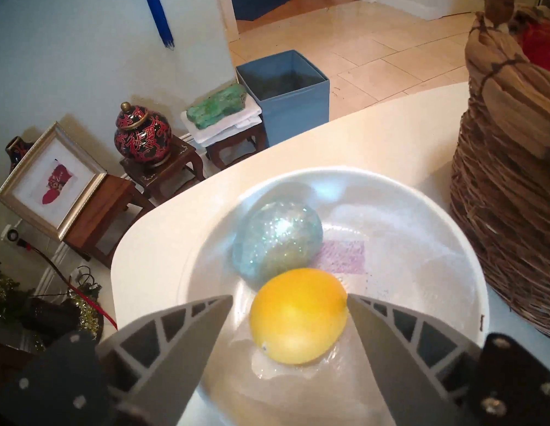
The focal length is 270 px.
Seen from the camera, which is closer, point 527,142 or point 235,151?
point 527,142

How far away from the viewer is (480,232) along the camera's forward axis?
0.438 ft

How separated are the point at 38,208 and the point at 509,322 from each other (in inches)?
43.93

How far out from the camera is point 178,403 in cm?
7.4

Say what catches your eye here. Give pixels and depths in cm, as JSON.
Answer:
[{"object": "smooth yellow-orange plastic egg", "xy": [298, 315], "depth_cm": 10.7}, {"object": "glittery teal egg", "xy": [277, 243], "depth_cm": 13.2}, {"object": "shallow white bowl", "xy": [443, 219], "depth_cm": 12.0}]

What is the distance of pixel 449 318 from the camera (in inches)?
4.28

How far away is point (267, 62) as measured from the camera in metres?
1.333

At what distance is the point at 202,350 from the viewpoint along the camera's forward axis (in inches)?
3.59

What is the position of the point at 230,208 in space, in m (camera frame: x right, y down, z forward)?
(-0.024, -0.003, 0.143)

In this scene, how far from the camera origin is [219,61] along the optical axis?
3.788 feet

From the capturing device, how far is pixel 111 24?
838mm

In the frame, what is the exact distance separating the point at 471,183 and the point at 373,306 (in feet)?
0.311

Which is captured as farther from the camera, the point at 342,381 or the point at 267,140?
the point at 267,140

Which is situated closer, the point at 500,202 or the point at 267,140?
the point at 500,202

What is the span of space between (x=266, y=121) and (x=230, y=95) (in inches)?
7.07

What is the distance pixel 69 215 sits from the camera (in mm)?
867

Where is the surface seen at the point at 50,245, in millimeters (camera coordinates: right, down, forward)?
(-880, 120, 940)

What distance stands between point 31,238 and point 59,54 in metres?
0.663
